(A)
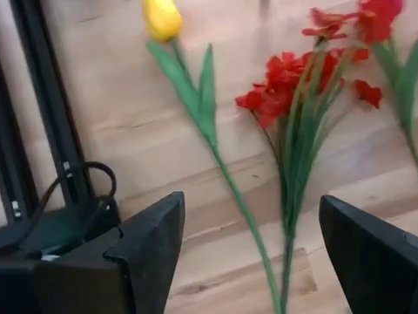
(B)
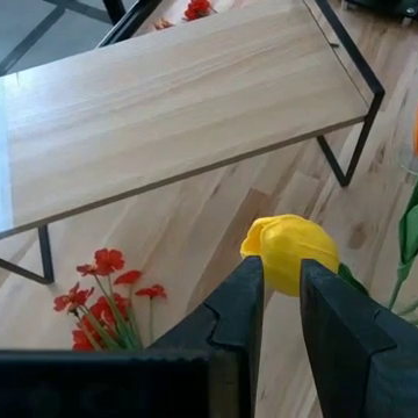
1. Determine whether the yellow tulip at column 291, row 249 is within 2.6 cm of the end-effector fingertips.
No
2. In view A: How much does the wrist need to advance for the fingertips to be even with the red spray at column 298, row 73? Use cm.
Approximately 17.5 cm
